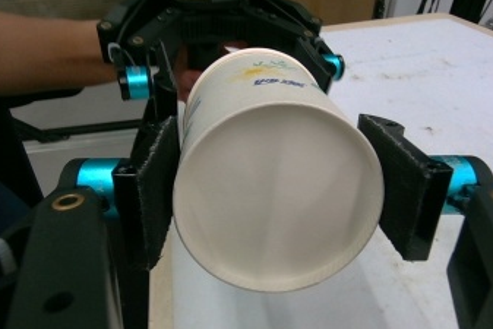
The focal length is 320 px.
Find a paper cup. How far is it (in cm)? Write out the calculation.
Position in the image: (278, 186)
Edge pixels: (184, 244), (339, 113)
Span in the image = √((339 − 184)² + (244 − 113)²) = 203 px
Physical span ≈ 5.2 cm
Depth = focal length × physical span ÷ span in the image = 320 × 5.2 ÷ 203 = 8.2 cm
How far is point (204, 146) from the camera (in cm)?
7.4
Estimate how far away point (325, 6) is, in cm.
179.9
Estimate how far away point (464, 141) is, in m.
0.300
